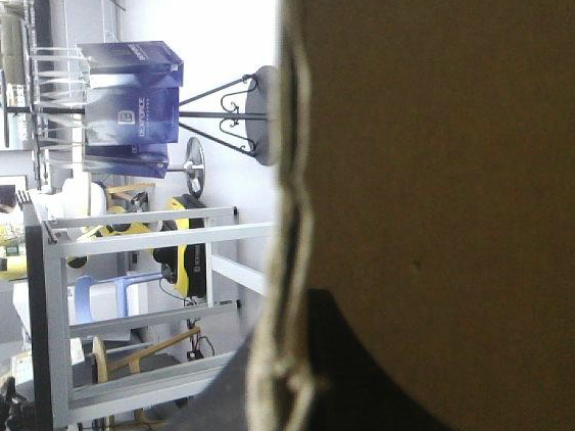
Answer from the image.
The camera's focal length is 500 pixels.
(1) Between the surface at (369, 382) and the surface at (314, 343), how far is it (cm)? Answer in JSON.
Solution: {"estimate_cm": 1.6}
(2) How far would I have to move to get from the surface at (218, 421) to the surface at (236, 415) in a straight line (cm)? Answer in JSON.
Solution: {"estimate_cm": 0.3}
(3) the depth at the surface at (236, 415) (cm)? Answer in JSON.
Solution: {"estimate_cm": 7.0}
(4) At what distance from the camera does the surface at (218, 421) appear (cm)? Answer in JSON.
Solution: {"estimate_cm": 6.9}
(5) What is the distance between the surface at (267, 348) and the surface at (203, 406), measured point to point (cm)? Answer in JSON.
Solution: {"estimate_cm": 1.9}
(6) Is it more than 4 cm from the camera to the surface at (368, 394)? Answer in JSON.
Solution: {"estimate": true}
(7) What's the distance to the surface at (314, 343) from the camera position (cm)? Answer in JSON.
Solution: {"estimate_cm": 9.3}
